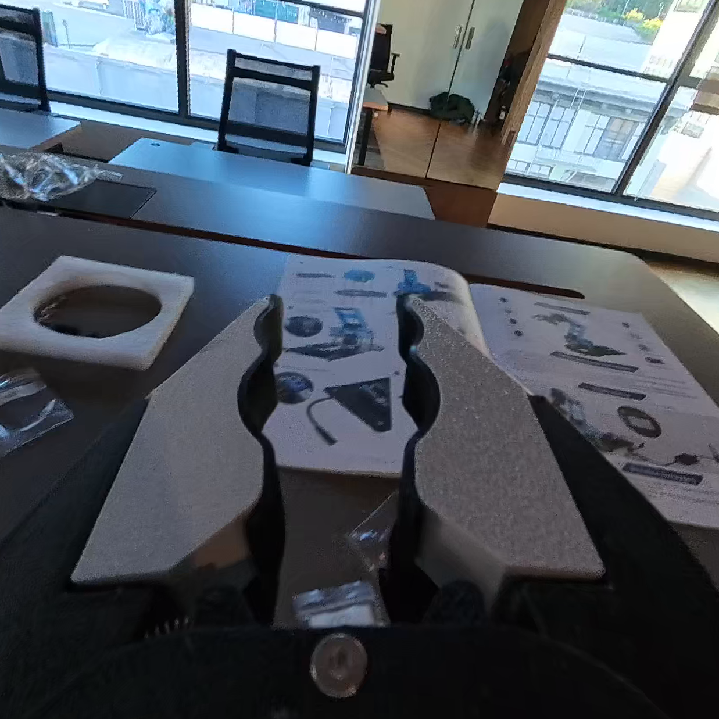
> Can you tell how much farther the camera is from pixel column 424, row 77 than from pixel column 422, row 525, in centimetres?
The depth of pixel column 424, row 77 exceeds that of pixel column 422, row 525 by 251.0 cm.
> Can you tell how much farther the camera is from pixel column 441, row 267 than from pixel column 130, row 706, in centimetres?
The depth of pixel column 441, row 267 exceeds that of pixel column 130, row 706 by 47.5 cm.
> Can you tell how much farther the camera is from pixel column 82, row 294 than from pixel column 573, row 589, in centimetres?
The depth of pixel column 82, row 294 exceeds that of pixel column 573, row 589 by 32.6 cm.
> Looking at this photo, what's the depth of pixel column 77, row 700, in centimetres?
From the viewpoint of this photo, pixel column 77, row 700 is 4.8 cm away.
